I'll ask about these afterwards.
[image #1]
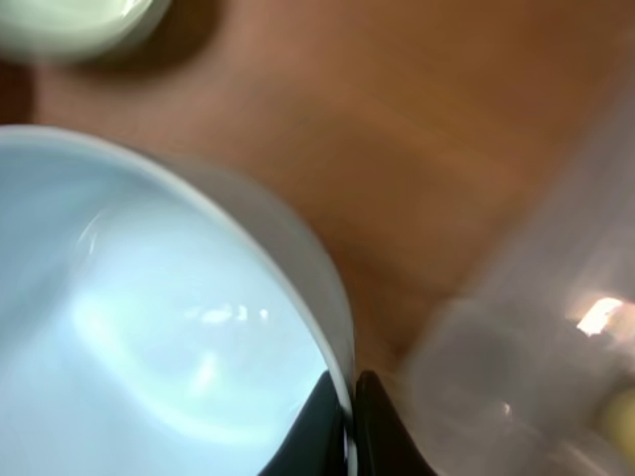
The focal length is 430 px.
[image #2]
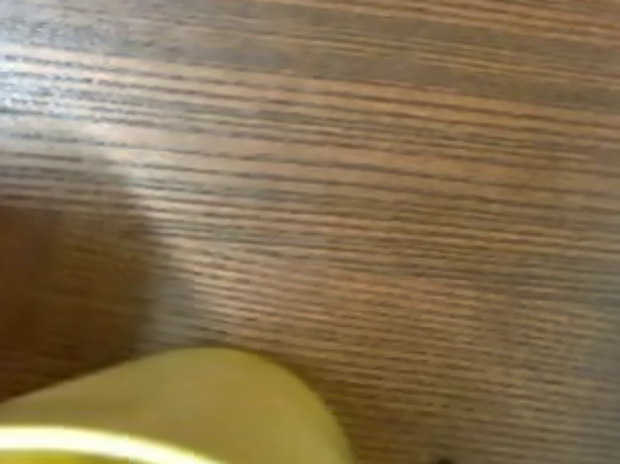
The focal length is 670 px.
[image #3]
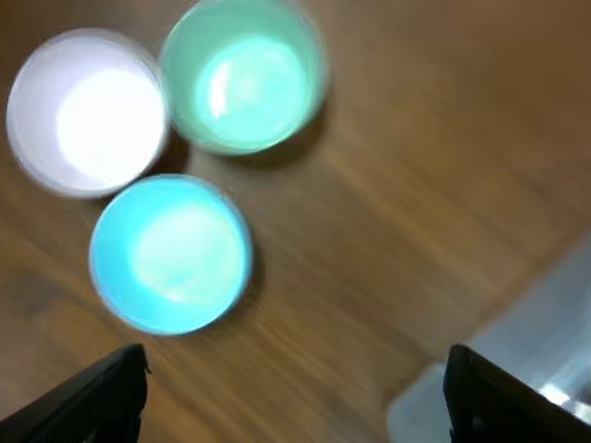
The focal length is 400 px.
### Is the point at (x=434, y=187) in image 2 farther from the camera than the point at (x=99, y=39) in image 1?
no

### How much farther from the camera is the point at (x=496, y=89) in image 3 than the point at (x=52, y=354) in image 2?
7.9in

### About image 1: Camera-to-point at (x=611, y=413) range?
11.2in

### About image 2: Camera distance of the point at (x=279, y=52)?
5.6in

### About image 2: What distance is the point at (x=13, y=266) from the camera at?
5.6in

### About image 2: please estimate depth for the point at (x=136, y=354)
5.6in

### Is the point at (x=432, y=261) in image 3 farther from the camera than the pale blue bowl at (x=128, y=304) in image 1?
yes

